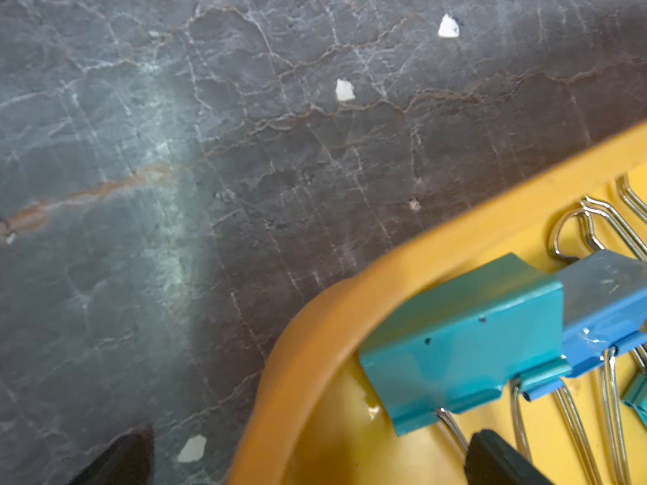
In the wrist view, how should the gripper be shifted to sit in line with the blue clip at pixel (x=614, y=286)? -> 9.5 centimeters right / 3.0 centimeters up
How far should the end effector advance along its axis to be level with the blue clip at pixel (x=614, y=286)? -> 2.9 centimeters
